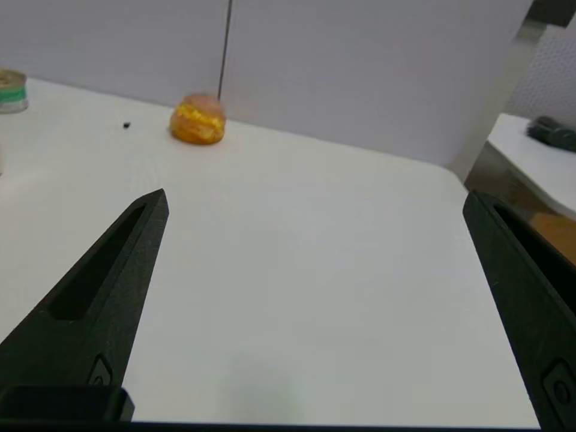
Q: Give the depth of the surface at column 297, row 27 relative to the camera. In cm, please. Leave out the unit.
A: 54.9
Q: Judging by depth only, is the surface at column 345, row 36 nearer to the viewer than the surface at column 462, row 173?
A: yes
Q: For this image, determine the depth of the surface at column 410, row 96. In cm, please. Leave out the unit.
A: 59.3
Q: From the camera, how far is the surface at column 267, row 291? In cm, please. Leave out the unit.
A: 32.8
